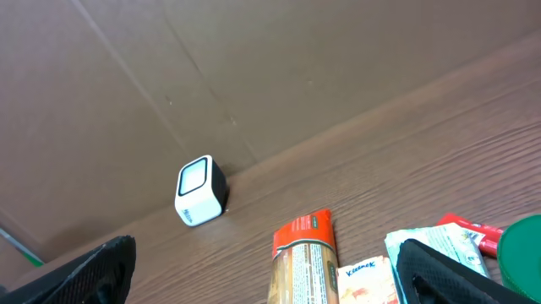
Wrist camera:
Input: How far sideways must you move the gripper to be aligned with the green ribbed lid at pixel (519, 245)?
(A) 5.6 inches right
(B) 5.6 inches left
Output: A
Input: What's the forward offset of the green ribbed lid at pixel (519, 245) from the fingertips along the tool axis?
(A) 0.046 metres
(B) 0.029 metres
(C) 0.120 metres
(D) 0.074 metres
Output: A
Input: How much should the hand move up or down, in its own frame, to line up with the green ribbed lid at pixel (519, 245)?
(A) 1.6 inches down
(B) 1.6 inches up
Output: A
